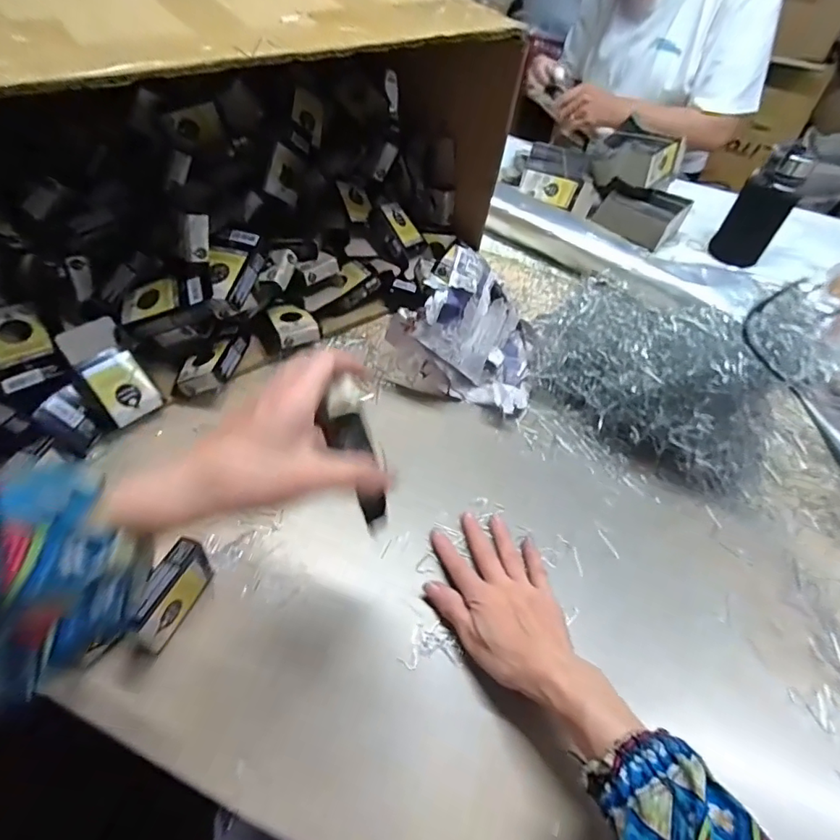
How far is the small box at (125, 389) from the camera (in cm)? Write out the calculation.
Edge pixels: (98, 356), (143, 418)
Actual size ≈ 7.6 cm
Size in the image = √((143 − 98)² + (418 − 356)²) = 77 px
Focal length ≈ 510 px
Distance = focal length × actual size ÷ size in the image = 510 × 7.6 ÷ 77 = 50.3 cm
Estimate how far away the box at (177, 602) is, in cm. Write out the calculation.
Edge pixels: (203, 547), (134, 643)
Actual size ≈ 9.1 cm
Size in the image = √((203 − 134)² + (643 − 547)²) = 118 px
Distance = focal length × actual size ÷ size in the image = 510 × 9.1 ÷ 118 = 39.3 cm
